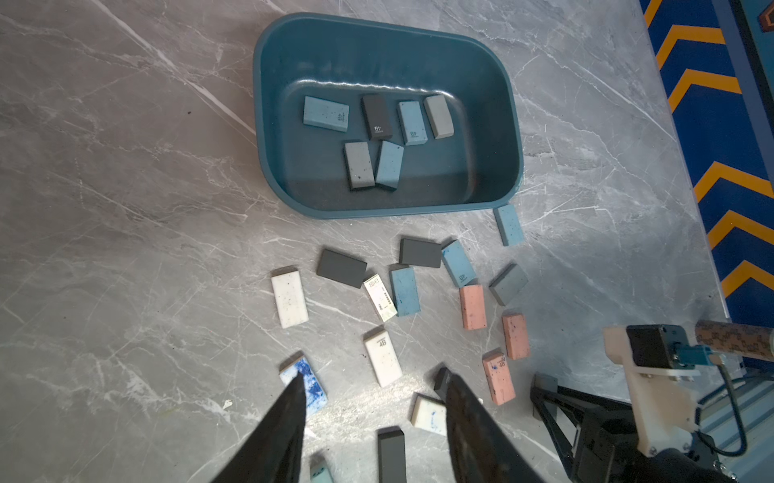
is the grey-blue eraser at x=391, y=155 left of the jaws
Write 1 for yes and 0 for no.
0
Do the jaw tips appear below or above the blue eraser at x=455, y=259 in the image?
below
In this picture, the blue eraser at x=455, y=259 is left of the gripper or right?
right
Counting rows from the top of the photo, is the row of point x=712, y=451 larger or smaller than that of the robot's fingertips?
larger
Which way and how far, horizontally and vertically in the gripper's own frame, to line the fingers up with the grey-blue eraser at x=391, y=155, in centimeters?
right by 1.3 cm and up by 3.1 cm
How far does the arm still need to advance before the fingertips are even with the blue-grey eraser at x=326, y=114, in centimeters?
23.5 cm
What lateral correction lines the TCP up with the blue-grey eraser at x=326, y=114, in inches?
left by 2.1 in
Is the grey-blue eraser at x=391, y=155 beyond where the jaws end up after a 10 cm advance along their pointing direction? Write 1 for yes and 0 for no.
1
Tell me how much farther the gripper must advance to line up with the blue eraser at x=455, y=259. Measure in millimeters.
193 mm
